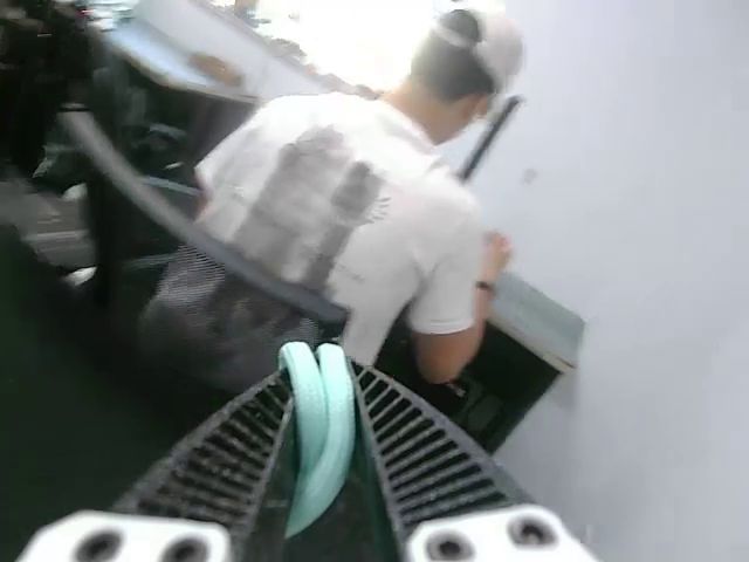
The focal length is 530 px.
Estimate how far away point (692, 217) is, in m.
1.727
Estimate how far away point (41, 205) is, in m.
1.947
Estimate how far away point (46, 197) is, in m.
2.006
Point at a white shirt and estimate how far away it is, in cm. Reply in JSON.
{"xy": [331, 190], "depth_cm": 72.5}
